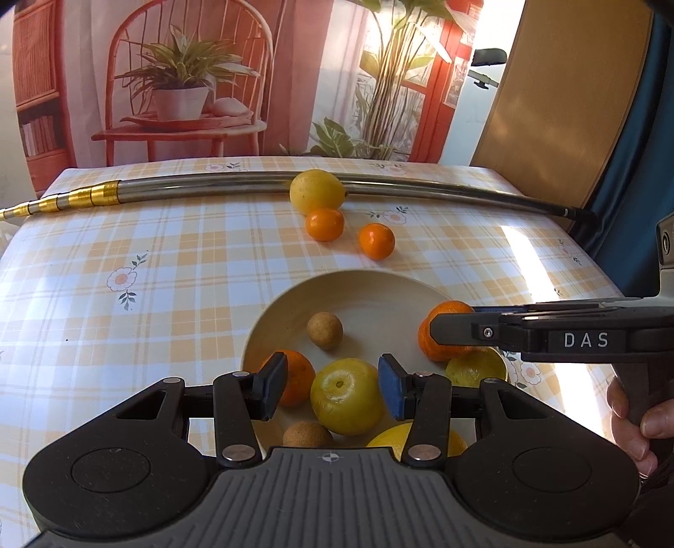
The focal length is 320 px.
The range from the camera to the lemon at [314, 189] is 323 mm.
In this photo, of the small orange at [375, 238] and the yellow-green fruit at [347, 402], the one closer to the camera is the yellow-green fruit.
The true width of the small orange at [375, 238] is 35 mm.
